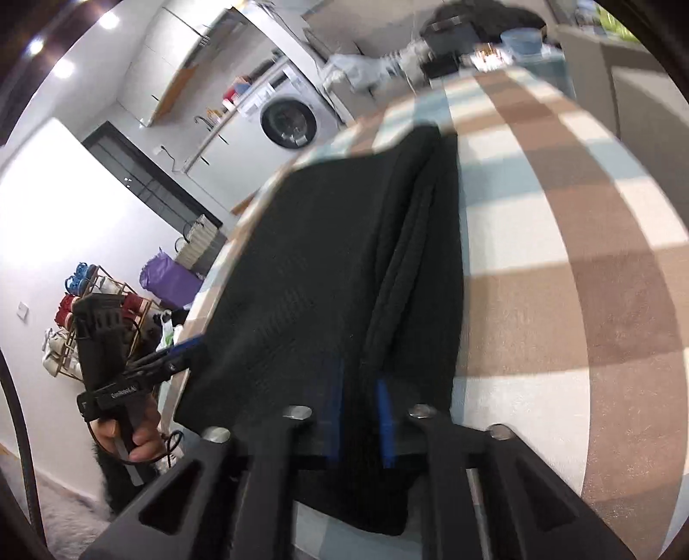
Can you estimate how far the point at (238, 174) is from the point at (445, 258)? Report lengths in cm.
277.4 cm

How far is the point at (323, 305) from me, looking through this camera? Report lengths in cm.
20.5 cm

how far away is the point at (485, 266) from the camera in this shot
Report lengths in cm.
15.8 cm

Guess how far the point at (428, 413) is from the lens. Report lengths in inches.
3.1 in

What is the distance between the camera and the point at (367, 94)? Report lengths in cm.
126.5 cm

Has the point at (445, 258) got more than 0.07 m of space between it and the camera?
Yes

